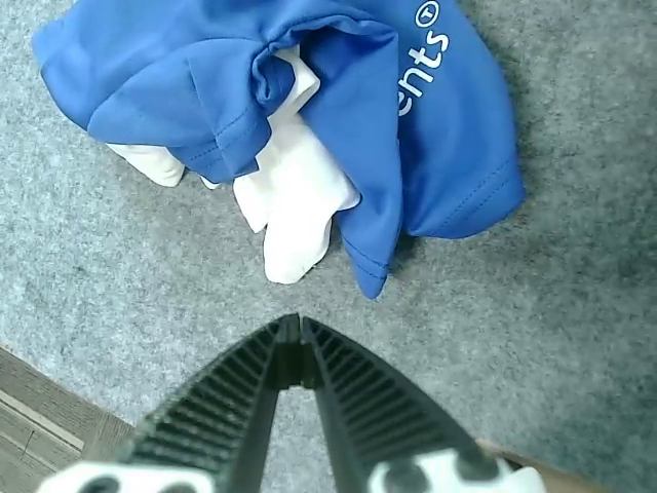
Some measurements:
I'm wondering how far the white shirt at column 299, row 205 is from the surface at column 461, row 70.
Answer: 0.099 m
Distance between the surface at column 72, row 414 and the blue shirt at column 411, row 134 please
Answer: 1.220 m
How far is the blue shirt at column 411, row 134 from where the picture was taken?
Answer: 0.229 m
